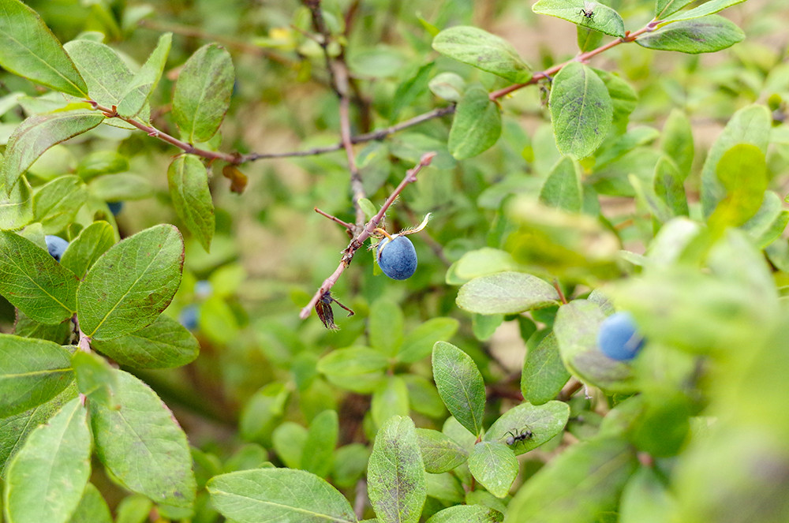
Operator: Distance of the surface at (149,359) from the lens (cm)?
Robot: 22.3 centimetres
Operator: In three-dimensional space, how far apart are the thin twig seen at (365,234) and the green leaf seen at (143,445) (cm)?
Robot: 8.3 centimetres
Operator: Is the green leaf seen at (143,445) nearer the camera than the blueberry seen at (619,337), or is it the reverse?
Robot: The blueberry
